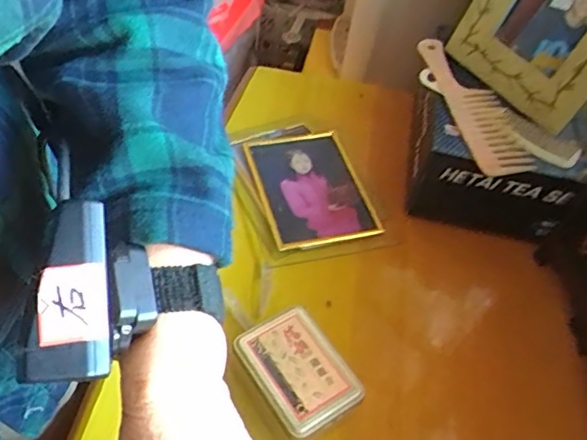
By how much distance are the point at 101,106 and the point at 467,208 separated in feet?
1.777

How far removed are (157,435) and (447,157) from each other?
49.8 cm

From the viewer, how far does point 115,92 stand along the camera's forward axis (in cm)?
23.0

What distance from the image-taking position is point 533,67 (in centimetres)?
65.6

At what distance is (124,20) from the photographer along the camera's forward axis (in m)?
0.237

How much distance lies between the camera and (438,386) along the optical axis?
1.826 ft

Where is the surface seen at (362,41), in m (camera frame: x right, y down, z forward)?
(0.158, -0.411, 1.276)

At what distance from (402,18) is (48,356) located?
1.086m

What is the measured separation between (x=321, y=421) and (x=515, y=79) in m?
0.456

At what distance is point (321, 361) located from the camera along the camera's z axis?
507 mm

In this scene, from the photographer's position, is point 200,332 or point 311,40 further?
point 311,40

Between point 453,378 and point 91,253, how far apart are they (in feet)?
1.478

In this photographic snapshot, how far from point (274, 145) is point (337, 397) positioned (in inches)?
14.53

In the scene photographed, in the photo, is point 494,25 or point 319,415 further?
point 494,25

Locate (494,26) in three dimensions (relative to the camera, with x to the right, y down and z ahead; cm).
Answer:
(23.9, -23.1, 67.4)

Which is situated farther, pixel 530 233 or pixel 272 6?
pixel 272 6

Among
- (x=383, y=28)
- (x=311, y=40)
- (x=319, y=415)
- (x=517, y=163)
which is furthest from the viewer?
(x=311, y=40)

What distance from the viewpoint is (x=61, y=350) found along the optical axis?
19.3cm

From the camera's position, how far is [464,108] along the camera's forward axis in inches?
25.95

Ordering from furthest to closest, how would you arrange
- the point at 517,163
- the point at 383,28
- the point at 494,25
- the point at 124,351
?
the point at 383,28 > the point at 494,25 > the point at 517,163 > the point at 124,351

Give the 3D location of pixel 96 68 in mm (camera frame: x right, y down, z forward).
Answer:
(-87, -67, 238)

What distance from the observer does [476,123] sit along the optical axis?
0.645 m

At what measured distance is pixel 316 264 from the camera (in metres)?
0.647
